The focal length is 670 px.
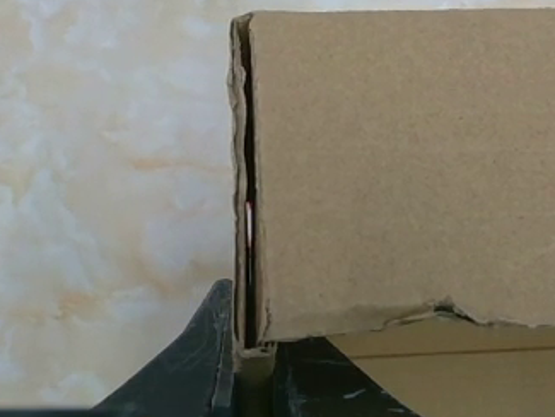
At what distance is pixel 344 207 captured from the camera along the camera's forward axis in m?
0.10

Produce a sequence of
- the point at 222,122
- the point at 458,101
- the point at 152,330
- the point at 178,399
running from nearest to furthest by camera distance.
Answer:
the point at 178,399
the point at 458,101
the point at 152,330
the point at 222,122

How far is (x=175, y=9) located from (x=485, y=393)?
239 mm

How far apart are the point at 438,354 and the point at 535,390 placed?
36mm

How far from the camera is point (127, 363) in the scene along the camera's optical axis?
0.865ft

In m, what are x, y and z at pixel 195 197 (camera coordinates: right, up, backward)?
(-0.037, 0.005, -0.299)

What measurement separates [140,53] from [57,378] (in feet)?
0.54

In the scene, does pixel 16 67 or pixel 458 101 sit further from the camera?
pixel 16 67

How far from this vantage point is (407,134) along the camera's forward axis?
0.10 meters

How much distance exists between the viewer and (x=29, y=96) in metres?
0.32

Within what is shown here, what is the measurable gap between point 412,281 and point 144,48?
0.896 feet

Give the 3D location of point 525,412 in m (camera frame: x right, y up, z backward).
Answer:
(0.084, -0.070, -0.230)

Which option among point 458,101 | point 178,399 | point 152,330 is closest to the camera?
point 178,399

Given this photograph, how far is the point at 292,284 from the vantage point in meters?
0.09

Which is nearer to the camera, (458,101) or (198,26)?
(458,101)

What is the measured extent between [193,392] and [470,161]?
2.03 inches

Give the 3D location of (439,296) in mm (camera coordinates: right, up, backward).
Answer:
(22, -12, -90)

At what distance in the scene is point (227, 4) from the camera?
35.2 cm

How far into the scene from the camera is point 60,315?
0.885ft

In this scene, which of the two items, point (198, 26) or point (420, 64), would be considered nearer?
point (420, 64)

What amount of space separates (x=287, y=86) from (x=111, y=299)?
0.19 metres

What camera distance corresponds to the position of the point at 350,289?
9.1 cm

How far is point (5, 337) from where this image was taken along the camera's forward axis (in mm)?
263
